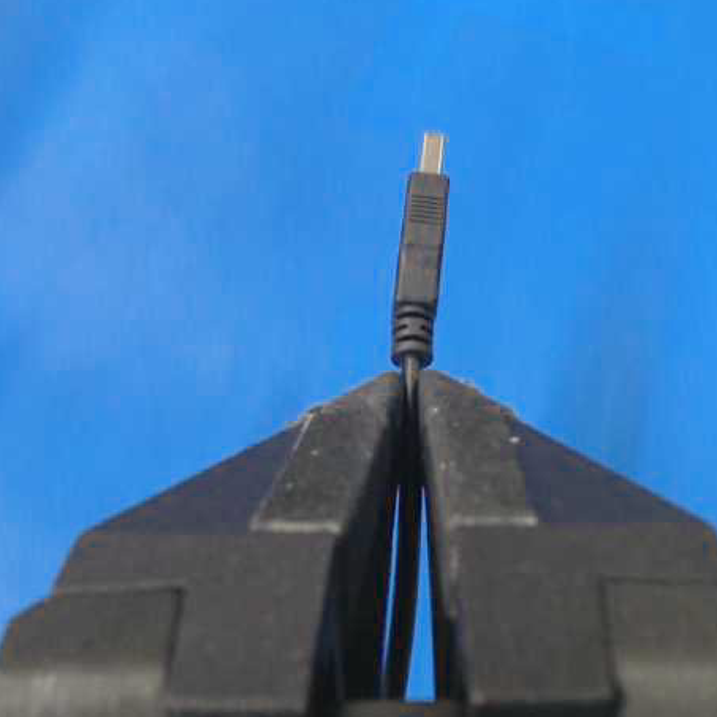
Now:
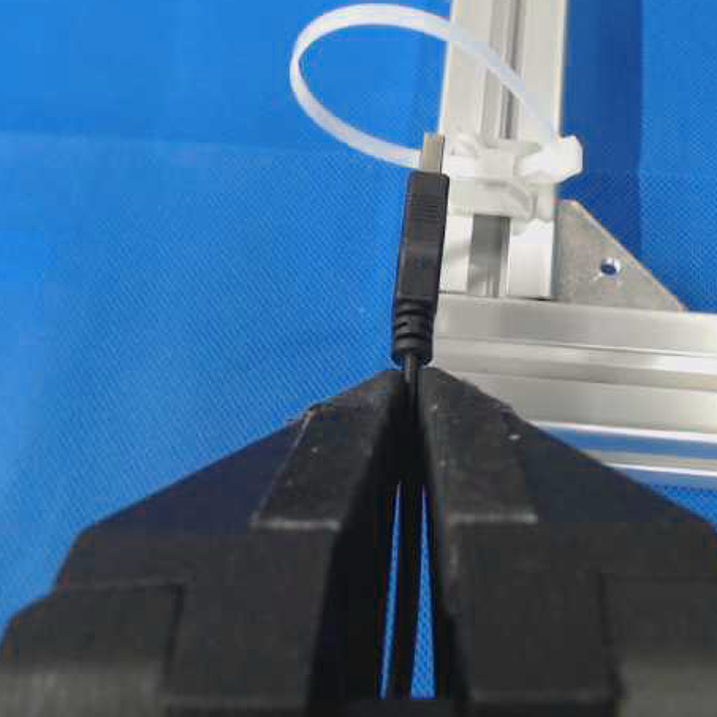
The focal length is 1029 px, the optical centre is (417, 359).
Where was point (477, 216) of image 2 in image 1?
out of view
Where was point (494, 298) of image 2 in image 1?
out of view
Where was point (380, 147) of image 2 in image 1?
out of view
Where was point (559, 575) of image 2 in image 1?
on the gripper
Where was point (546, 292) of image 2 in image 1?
out of view
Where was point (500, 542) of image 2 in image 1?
on the gripper
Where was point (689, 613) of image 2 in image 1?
on the gripper
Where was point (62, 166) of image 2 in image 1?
out of view
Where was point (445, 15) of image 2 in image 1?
out of view
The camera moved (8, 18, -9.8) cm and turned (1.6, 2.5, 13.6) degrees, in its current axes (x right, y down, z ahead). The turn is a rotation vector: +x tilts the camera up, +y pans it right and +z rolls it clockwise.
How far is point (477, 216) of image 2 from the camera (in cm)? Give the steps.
In image 1: out of view, so can't triangulate
Depth ~ 22.7 cm
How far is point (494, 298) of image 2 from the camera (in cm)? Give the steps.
In image 1: out of view, so can't triangulate
Depth ~ 21.8 cm
